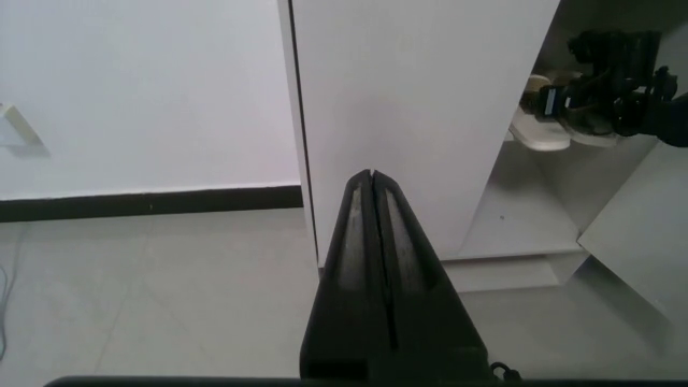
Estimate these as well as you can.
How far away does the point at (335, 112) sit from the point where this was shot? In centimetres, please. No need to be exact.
About 38 centimetres from the camera.
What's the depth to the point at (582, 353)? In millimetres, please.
Roughly 656 millimetres.
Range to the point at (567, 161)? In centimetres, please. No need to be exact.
About 67 centimetres.
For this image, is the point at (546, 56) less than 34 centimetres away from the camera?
no
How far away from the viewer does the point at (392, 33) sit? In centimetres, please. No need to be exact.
33 centimetres, roughly.
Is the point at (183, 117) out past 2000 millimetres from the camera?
no
